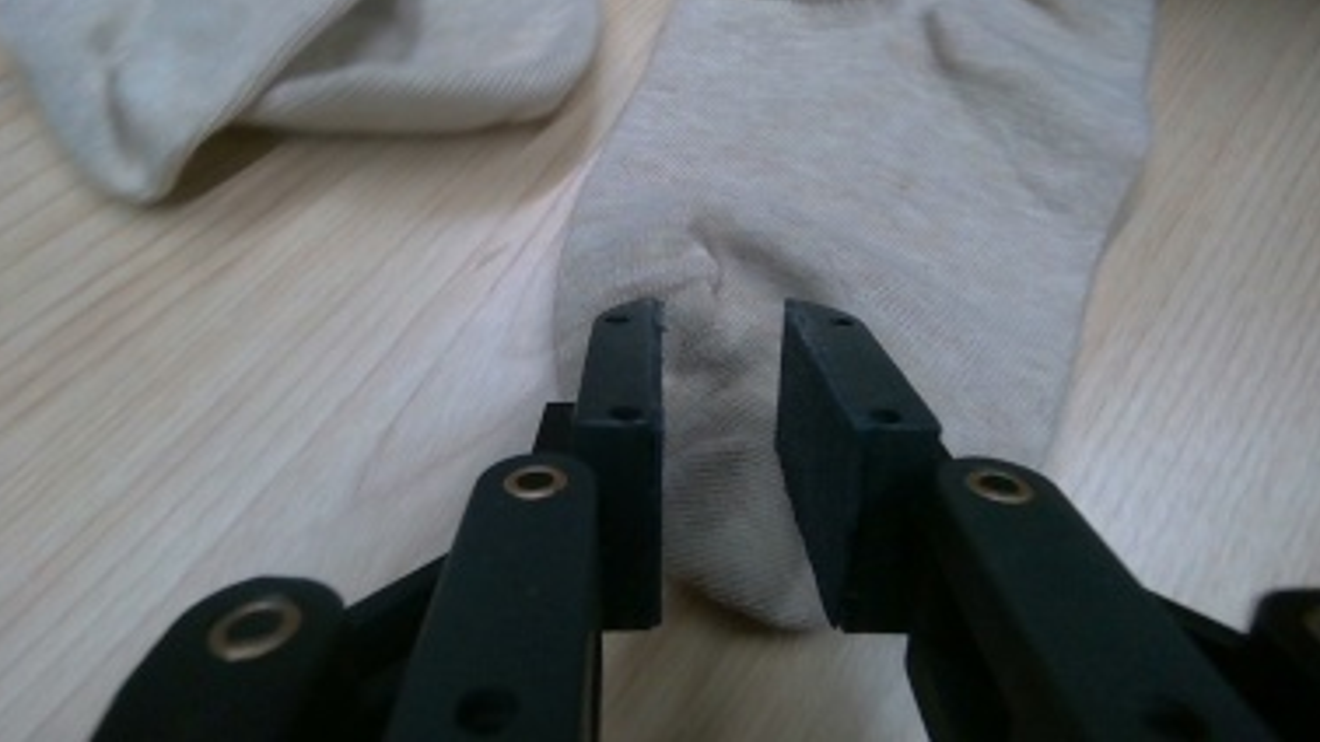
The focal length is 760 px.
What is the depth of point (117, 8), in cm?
12.7
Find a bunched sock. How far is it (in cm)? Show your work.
Position in the image: (292, 26)
Endpoints: (8, 52), (593, 52)
Span in the image = 593 − 8 = 585 px
Physical span ≈ 10.0 cm
Distance = focal length × physical span / span in the image = 760 × 10.0 / 585 = 13.0 cm
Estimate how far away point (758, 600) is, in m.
0.097
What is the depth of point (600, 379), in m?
0.081
